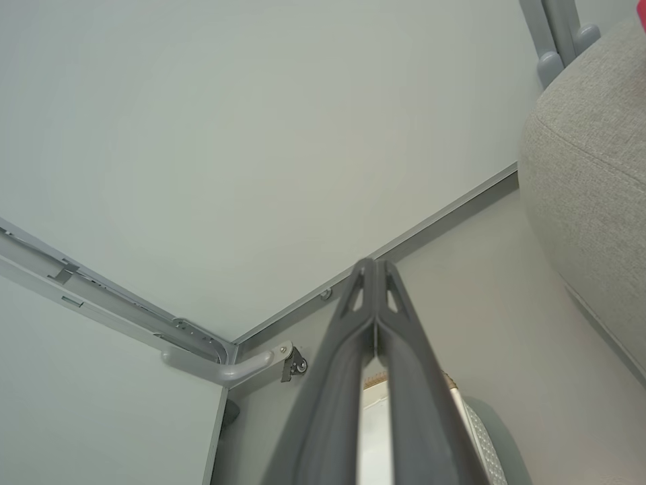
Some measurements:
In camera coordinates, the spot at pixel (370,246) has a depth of 29 inches.
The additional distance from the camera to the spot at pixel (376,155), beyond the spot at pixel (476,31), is 5 inches.
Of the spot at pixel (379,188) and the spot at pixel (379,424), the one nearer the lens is the spot at pixel (379,424).
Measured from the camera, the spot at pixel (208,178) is 25 inches away.
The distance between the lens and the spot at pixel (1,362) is 21 inches.
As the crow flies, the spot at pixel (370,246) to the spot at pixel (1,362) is 26 inches.
